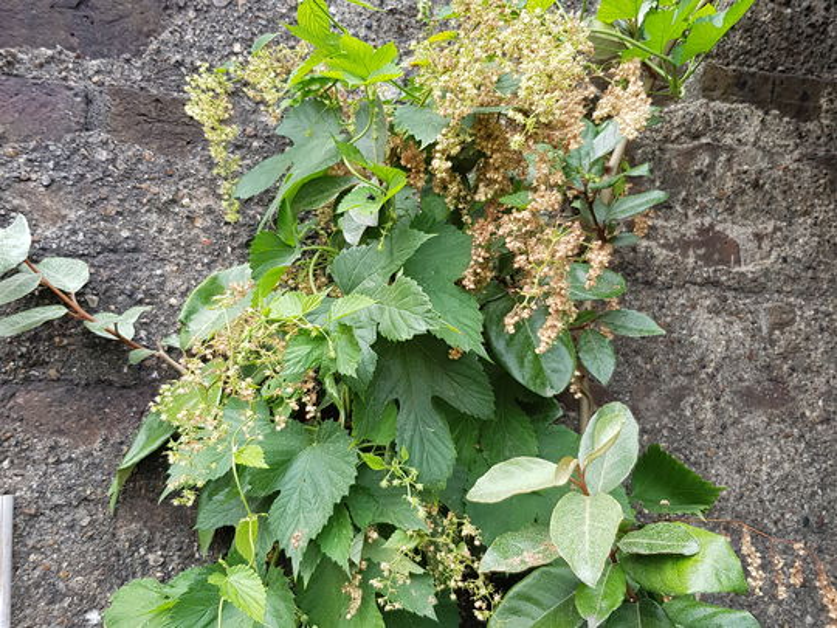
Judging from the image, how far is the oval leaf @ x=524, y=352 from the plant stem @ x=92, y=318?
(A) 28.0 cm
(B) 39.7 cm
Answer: (B) 39.7 cm
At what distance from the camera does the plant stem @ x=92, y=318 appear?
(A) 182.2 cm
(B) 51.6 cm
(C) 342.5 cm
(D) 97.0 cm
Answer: (D) 97.0 cm
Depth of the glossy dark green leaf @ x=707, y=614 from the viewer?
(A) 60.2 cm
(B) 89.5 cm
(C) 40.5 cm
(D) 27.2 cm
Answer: (B) 89.5 cm
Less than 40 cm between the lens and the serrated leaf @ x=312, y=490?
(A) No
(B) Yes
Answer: (A) No
